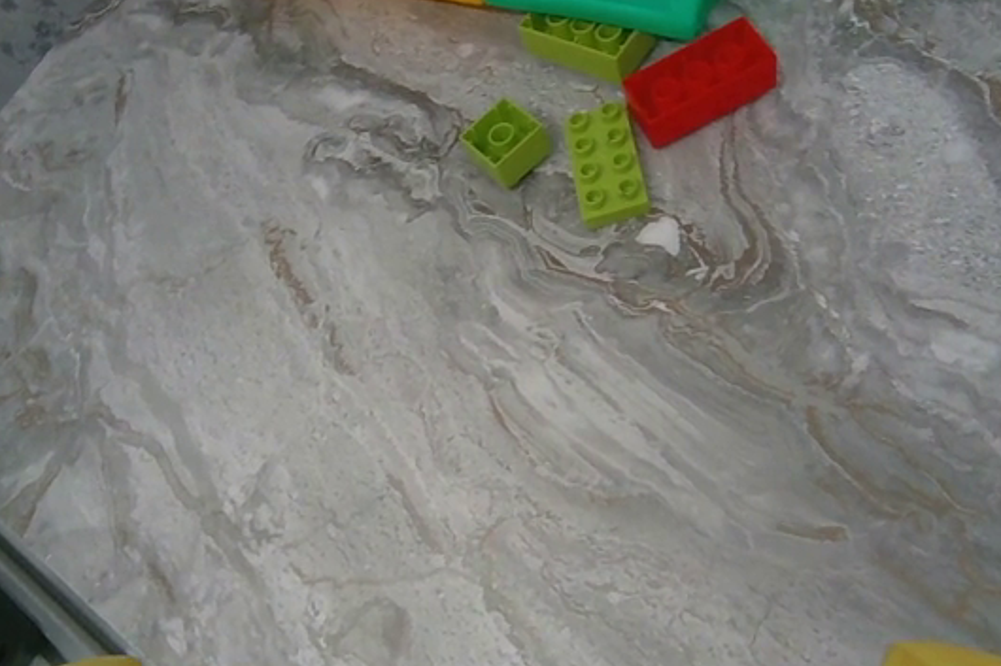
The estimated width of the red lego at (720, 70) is 3.7 cm.
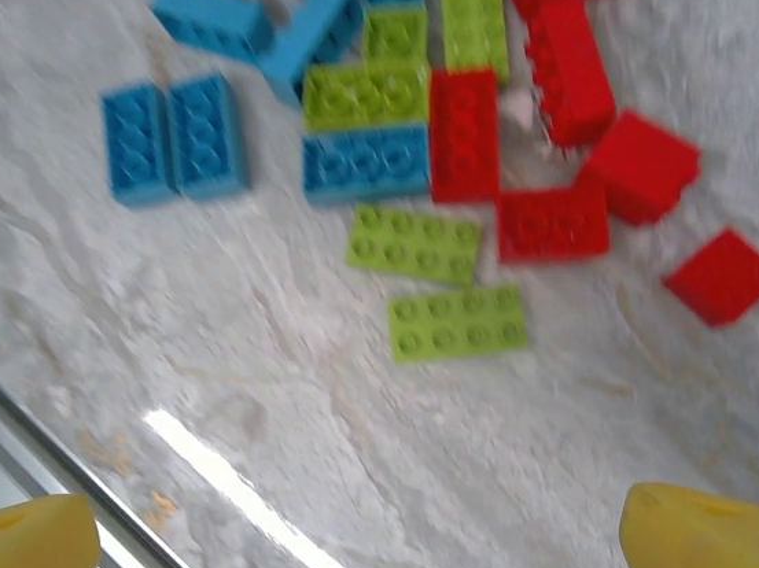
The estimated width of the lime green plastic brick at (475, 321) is 3.0 cm.
